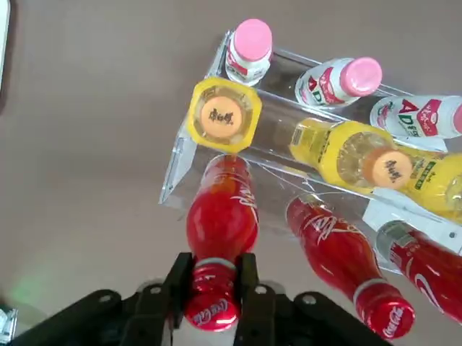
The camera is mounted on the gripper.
Input: Tell me the distance from the camera to the red bottle @ [339, 252]. I need it in inches. Tell me briefly.
Output: The camera is 8.2 inches from the red bottle @ [339, 252].
Input: What does the red bottle @ [339, 252] measure across, in inches? Tell me briefly.
Output: roughly 1.6 inches
